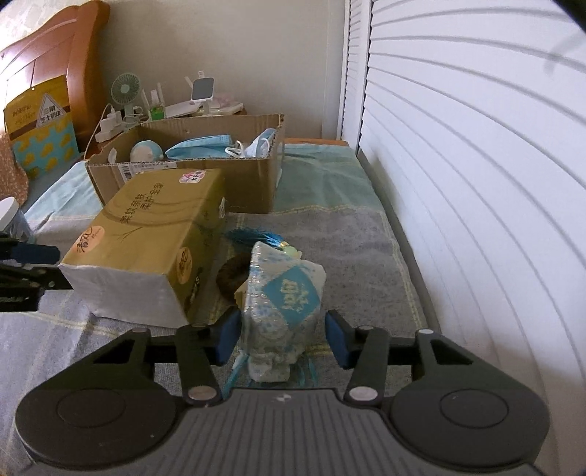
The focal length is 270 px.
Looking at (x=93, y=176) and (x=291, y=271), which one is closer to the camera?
(x=291, y=271)

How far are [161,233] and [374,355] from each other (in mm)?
145

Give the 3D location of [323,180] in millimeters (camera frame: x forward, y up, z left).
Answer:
(321, 87, -45)

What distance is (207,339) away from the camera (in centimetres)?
8.7

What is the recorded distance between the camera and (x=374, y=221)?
0.260 meters

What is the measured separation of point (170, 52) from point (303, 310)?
1.020m

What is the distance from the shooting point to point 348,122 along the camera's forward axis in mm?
749

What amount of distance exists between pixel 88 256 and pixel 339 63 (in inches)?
35.73

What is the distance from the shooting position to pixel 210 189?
20.7 centimetres

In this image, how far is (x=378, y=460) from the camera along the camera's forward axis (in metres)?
0.037

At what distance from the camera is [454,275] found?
171 millimetres

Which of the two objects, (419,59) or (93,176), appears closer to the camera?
(419,59)

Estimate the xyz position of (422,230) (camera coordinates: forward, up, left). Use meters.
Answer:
(0.227, 0.020, -0.124)

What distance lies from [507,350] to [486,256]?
0.058 m

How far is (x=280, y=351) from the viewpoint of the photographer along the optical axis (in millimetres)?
130

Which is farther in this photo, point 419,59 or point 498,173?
point 419,59

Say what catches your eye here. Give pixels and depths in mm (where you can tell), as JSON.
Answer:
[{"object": "gold tissue pack", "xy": [146, 234], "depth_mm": 161}, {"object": "teal tassel", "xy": [256, 236]}, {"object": "soft packet", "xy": [284, 308], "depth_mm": 130}]

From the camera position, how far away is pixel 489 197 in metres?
0.130
